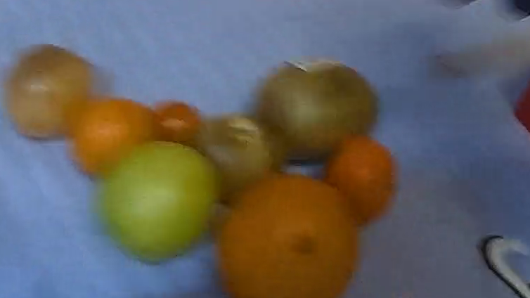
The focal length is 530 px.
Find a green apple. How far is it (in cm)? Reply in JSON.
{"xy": [159, 198], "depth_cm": 19.5}
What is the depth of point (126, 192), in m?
0.192
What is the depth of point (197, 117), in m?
0.249
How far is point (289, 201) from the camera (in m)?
0.195
